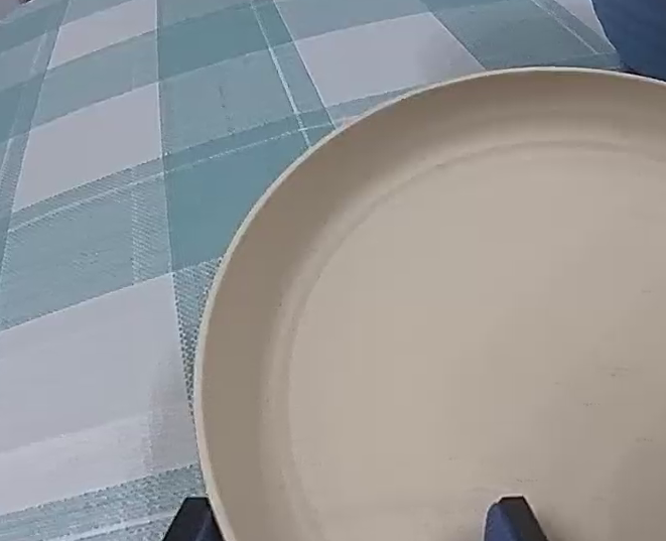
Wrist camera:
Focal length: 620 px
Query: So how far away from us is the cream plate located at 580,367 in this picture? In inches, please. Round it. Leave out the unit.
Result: 6
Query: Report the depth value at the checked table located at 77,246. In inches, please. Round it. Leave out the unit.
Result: 9
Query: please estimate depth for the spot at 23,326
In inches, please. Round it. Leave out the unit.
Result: 8
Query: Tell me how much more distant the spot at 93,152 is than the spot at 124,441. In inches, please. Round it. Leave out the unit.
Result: 4
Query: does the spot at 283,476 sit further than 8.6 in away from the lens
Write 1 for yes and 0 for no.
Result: 0
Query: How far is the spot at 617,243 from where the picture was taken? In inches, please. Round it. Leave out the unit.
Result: 7
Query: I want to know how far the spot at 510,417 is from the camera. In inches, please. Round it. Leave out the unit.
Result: 6
